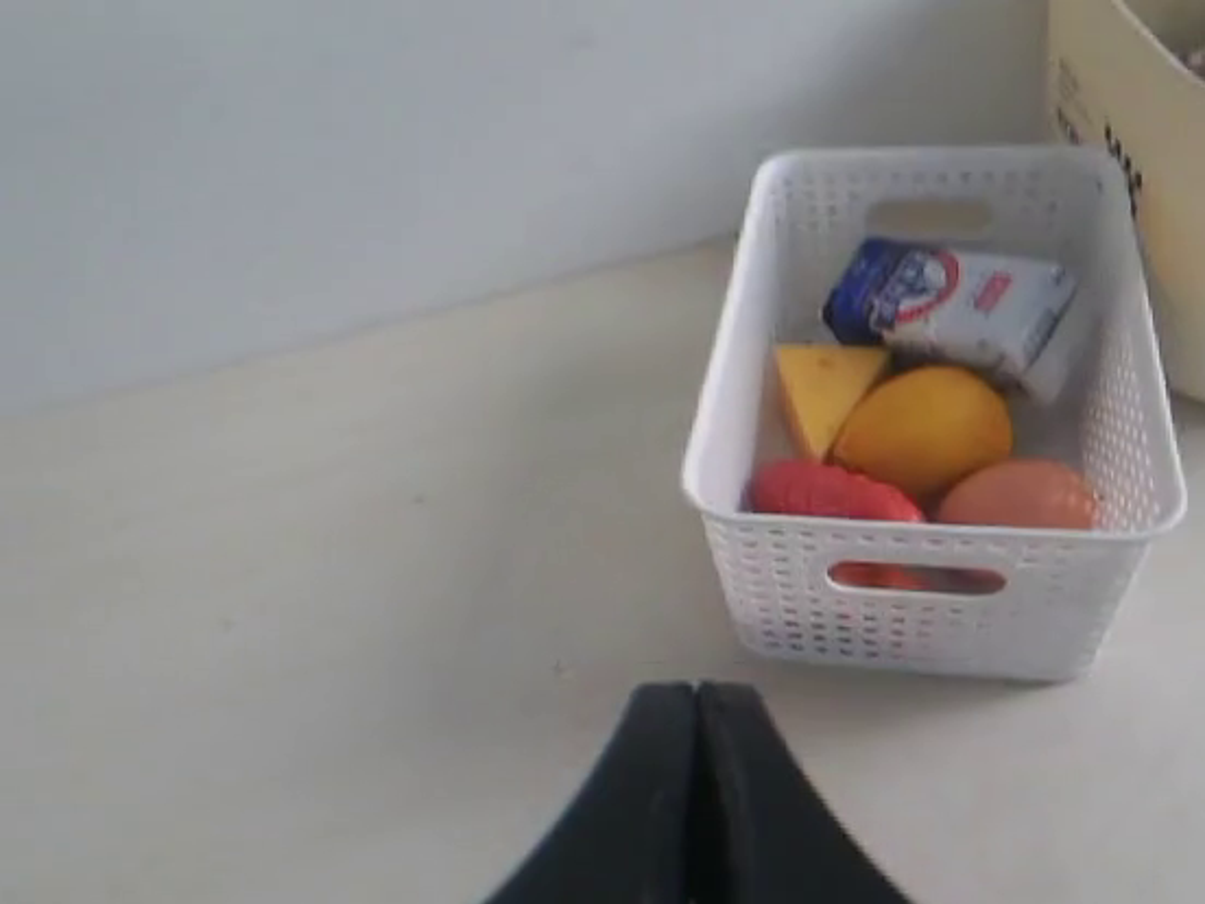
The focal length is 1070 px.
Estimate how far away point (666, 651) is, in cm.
40.1
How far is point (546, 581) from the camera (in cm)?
43.2
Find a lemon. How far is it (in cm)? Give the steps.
Location: (933, 424)
Edge pixels: (893, 379), (948, 485)
Span in pixels = √((948 − 893)² + (485 − 379)²) = 119 px
True span ≈ 4.7 cm
Depth = focal length × true span ÷ span in pixels = 1070 × 4.7 ÷ 119 = 42.3 cm
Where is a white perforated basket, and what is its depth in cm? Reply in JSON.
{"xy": [1059, 206], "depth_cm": 44.5}
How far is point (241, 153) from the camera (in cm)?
48.2
